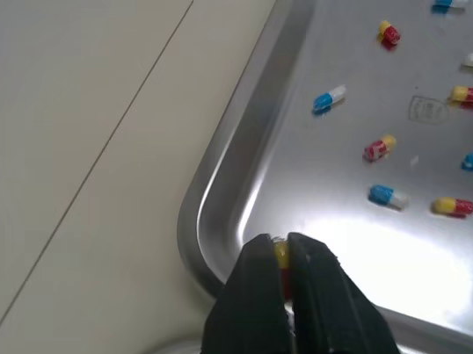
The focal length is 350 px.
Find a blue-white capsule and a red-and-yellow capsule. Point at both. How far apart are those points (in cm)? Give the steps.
Blue-white capsule: pixel (326, 100), depth ≈ 21.3 cm
Red-and-yellow capsule: pixel (389, 32), depth ≈ 23.3 cm
Offset across the image ≈ 7.0 cm
Depth offset = 23.3 - 21.3 = 2.0 cm
Distance = √(offset across the image² + depth offset²) = √(7.0² + 2.0²) = 7.3 cm
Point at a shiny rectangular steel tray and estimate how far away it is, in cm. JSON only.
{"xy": [281, 170], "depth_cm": 19.9}
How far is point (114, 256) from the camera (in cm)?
18.0
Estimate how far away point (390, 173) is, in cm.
19.3
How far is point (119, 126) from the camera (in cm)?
22.0
